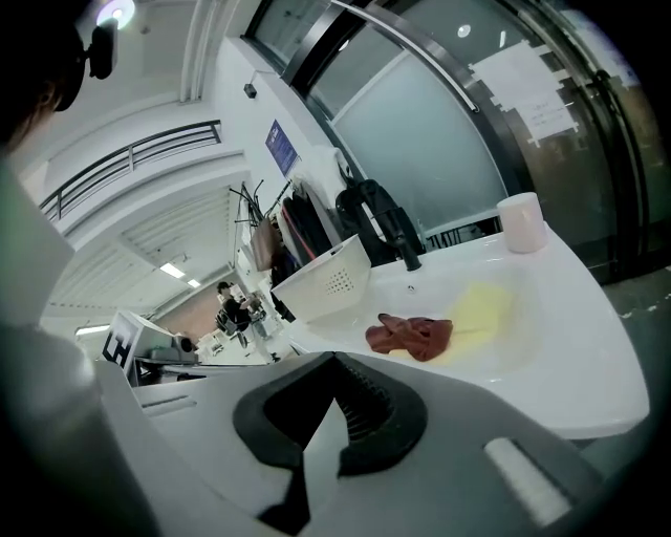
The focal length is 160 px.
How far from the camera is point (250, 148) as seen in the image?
4.820ft

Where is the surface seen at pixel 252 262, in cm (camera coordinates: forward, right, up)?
(205.4, -114.4, 13.0)

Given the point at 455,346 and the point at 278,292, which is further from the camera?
the point at 278,292

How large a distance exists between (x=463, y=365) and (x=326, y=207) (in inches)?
38.08

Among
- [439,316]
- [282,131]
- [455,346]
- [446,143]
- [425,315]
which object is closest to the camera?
[455,346]

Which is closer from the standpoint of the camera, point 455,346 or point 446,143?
point 455,346

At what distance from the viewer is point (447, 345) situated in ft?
0.875

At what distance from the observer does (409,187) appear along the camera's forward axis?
1035 mm

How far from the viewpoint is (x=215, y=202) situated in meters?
2.244

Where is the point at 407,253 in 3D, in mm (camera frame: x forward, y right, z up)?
(415, 200, 52)

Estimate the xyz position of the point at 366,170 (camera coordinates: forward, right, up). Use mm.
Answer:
(1178, 262, 846)

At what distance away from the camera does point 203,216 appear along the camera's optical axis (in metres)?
2.334

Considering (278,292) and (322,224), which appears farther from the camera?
(322,224)

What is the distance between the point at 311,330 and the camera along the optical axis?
0.452 m

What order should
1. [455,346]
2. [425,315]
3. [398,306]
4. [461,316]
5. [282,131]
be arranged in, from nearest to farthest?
[455,346], [461,316], [425,315], [398,306], [282,131]

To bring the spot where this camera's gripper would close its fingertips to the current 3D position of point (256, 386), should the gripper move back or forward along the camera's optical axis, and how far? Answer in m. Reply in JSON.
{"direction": "back", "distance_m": 0.051}

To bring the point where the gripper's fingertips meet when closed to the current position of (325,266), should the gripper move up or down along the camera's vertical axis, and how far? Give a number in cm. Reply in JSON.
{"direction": "up", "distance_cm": 6.5}

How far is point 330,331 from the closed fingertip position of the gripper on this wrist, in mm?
420

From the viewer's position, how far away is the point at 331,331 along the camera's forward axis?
0.504m

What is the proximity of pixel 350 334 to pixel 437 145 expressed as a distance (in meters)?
1.214

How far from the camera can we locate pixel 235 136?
1.545 m

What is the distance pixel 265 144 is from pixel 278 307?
5.177 ft

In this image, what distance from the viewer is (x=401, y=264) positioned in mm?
500

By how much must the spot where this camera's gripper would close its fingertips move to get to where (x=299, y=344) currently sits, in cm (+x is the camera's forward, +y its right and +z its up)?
(28.3, -8.6, -13.6)

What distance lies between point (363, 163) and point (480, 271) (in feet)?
4.184

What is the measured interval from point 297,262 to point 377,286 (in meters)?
0.718

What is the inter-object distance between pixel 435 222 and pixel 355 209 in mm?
685
